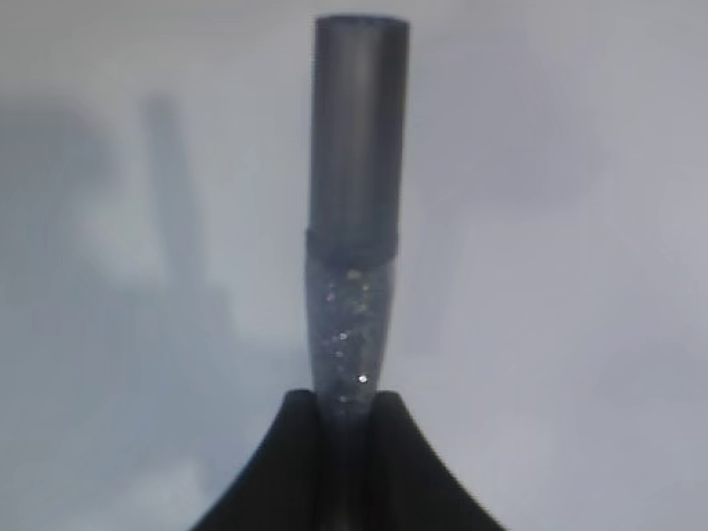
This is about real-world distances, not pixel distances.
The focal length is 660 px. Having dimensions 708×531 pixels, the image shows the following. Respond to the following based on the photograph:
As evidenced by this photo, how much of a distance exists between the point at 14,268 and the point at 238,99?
0.307 feet

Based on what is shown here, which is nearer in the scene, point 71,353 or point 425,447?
point 425,447

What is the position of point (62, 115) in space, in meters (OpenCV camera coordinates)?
(-0.098, -0.050, 0.219)

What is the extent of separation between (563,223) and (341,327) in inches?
6.40

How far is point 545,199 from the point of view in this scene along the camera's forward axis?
9.23 inches

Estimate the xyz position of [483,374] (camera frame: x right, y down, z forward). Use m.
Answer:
(0.045, 0.038, 0.230)

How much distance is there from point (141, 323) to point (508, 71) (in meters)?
0.15

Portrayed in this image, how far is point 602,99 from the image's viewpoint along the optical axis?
0.777 ft

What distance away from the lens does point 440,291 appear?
0.23 metres

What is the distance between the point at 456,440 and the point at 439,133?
0.11m

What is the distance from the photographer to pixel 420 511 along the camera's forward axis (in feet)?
0.26

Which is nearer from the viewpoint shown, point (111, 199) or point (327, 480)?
point (327, 480)

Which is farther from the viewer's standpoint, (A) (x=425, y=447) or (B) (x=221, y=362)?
(B) (x=221, y=362)

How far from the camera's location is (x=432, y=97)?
0.23m

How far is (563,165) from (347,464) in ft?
0.54

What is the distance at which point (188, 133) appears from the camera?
0.22m

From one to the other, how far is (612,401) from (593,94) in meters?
0.11

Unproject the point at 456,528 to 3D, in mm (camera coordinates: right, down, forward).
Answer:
(12, 30, 76)

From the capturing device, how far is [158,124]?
0.22 m

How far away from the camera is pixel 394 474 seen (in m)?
0.09

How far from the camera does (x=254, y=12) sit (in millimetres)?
225
